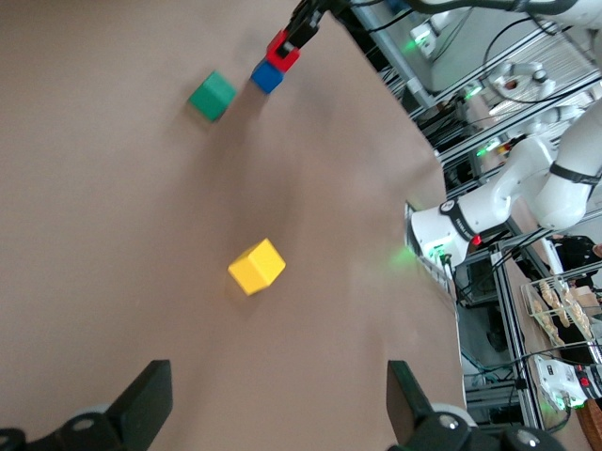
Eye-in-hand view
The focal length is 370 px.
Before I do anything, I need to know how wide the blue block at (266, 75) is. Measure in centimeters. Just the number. 5.5
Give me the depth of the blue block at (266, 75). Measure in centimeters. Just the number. 73.9
